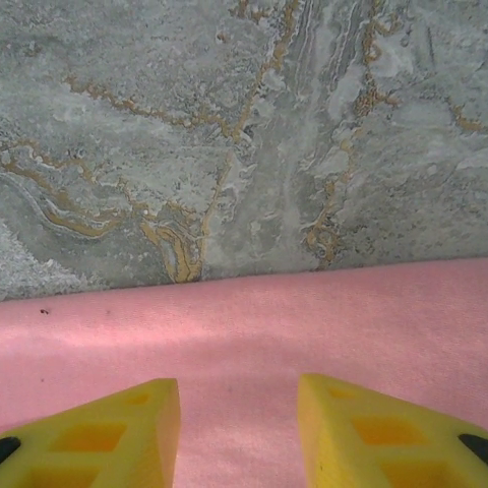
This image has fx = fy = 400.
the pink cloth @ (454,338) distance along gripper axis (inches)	1
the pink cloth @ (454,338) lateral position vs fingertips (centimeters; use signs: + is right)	6
